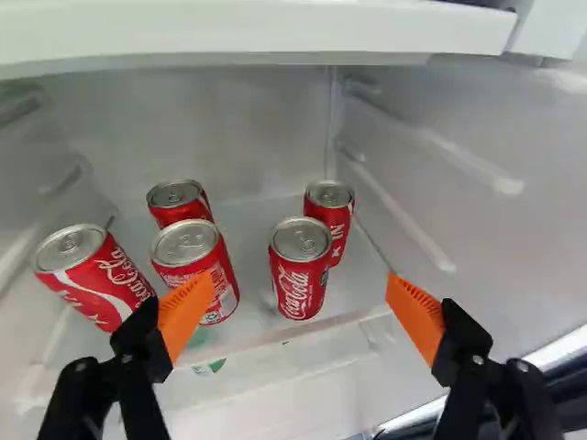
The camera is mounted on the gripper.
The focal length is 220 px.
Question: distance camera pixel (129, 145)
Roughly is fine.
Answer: about 31 centimeters

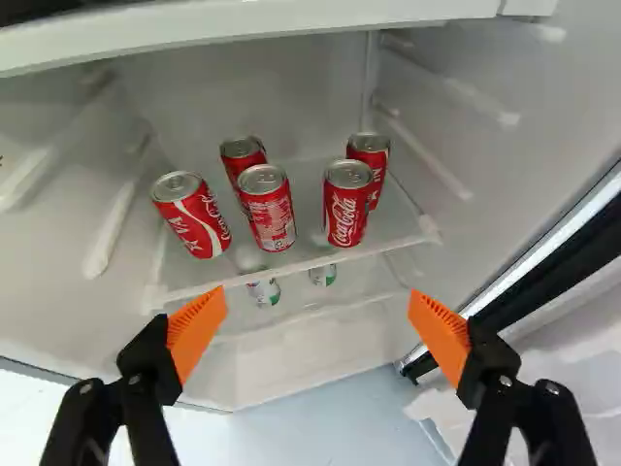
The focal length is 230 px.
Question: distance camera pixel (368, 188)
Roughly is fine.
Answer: about 25 centimeters

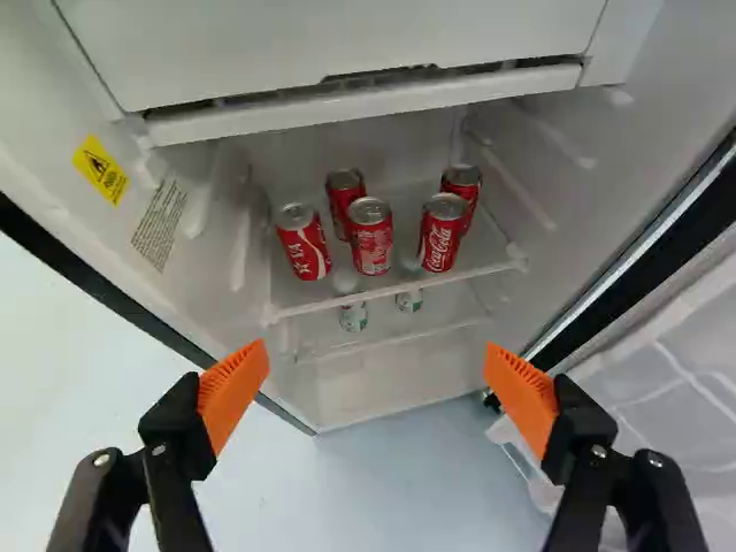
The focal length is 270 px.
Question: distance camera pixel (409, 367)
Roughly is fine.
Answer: about 68 centimeters

